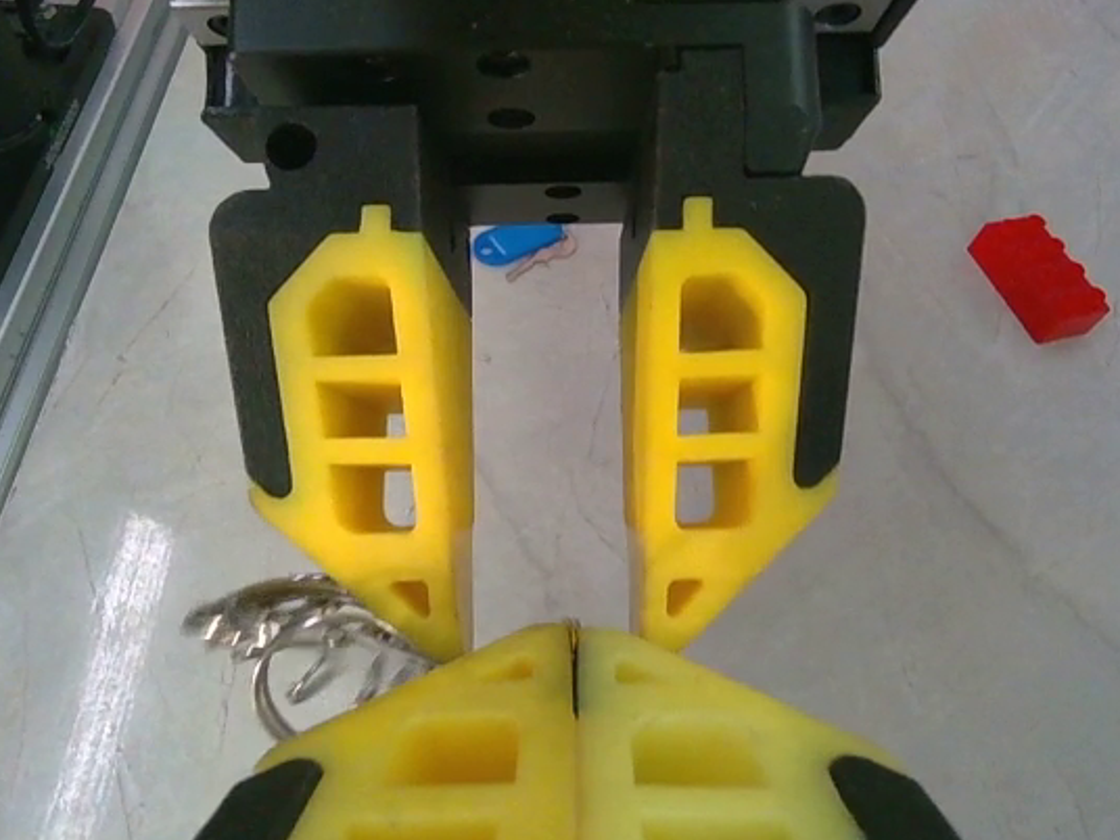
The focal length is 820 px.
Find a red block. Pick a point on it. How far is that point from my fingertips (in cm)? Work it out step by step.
Where the fingertips would meet: at (576, 676), depth ≈ 9.3 cm
Red block: at (1047, 291), depth ≈ 38.8 cm
Forward = object depth − fingertip depth = 38.8 − 9.3 = 29.5 cm
Right of the fingertips ≈ 22.9 cm
Down from the fingertips ≈ -7.1 cm
Distance = √(forward² + right² + down²) = √(29.5² + 22.9² + (-7.1)²) = 38.0 cm
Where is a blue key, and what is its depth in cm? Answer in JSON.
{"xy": [504, 243], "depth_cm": 39.1}
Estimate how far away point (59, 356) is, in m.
0.337
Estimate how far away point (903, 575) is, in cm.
32.0
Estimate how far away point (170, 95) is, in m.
0.430
